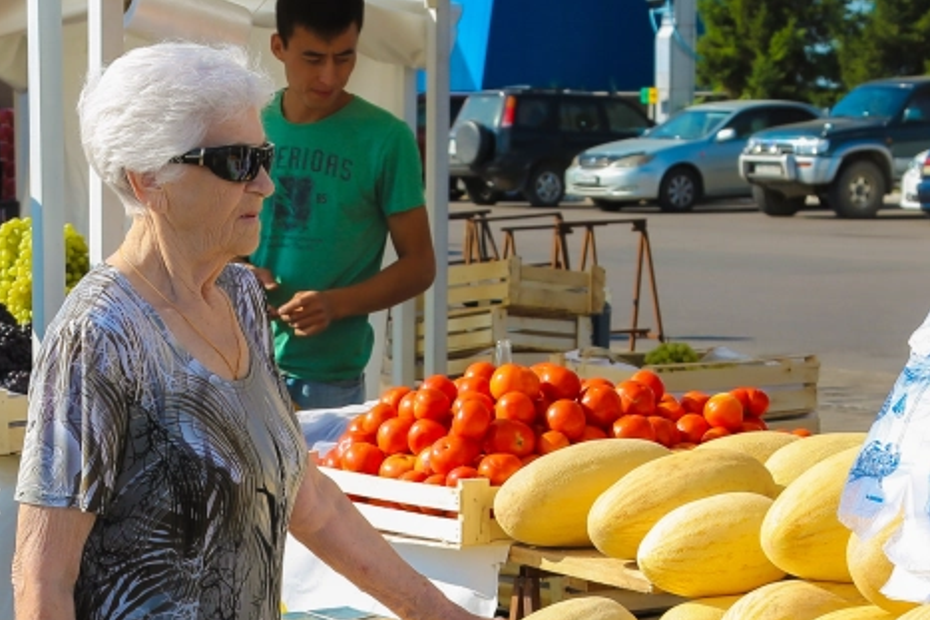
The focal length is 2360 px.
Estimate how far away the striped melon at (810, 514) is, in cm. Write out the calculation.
Edges: (841, 450), (840, 582)
Actual size ≈ 23.2 cm
Apparent size = √((841 − 840)² + (582 − 450)²) = 132 px
Distance from the camera = focal length × actual size ÷ apparent size = 2360 × 23.2 ÷ 132 = 414.8 cm
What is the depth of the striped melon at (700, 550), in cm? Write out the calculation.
Edges: (640, 569), (780, 570)
Actual size ≈ 26.0 cm
Apparent size = √((780 − 640)² + (570 − 569)²) = 140 px
Distance from the camera = focal length × actual size ÷ apparent size = 2360 × 26.0 ÷ 140 = 438.3 cm
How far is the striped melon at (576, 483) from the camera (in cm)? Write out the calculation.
Edges: (494, 515), (668, 453)
Actual size ≈ 38.3 cm
Apparent size = √((668 − 494)² + (515 − 453)²) = 185 px
Distance from the camera = focal length × actual size ÷ apparent size = 2360 × 38.3 ÷ 185 = 488.6 cm
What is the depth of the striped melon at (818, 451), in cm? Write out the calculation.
Edges: (773, 481), (862, 432)
Actual size ≈ 20.0 cm
Apparent size = √((862 − 773)² + (481 − 432)²) = 102 px
Distance from the camera = focal length × actual size ÷ apparent size = 2360 × 20.0 ÷ 102 = 462.7 cm
